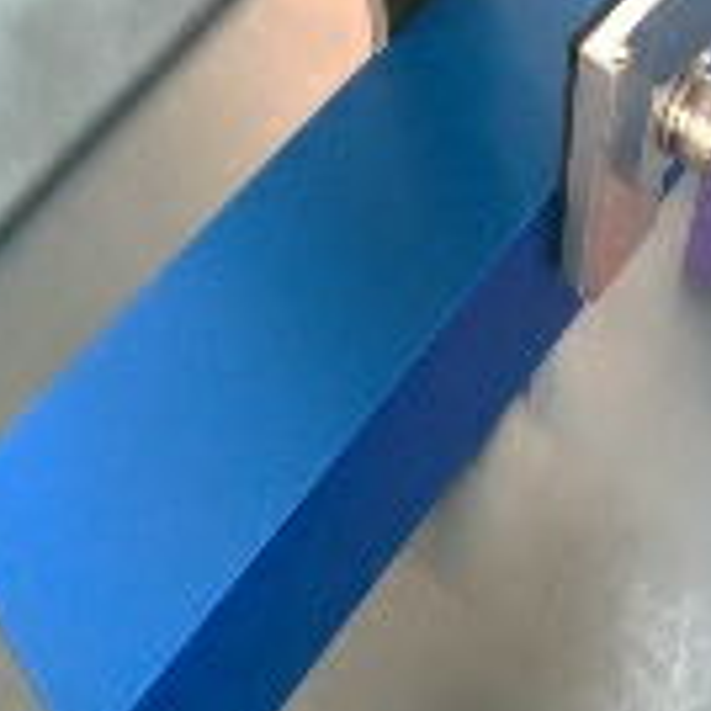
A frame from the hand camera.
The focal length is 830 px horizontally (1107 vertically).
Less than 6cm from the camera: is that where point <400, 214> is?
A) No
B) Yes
A
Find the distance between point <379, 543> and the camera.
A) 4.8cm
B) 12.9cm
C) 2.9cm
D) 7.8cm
B
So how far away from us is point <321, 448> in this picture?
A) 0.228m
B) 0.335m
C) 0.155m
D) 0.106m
D
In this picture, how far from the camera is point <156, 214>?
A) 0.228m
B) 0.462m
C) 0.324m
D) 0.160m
B
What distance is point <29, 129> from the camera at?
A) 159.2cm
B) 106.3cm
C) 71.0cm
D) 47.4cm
D
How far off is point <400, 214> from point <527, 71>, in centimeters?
2.8cm
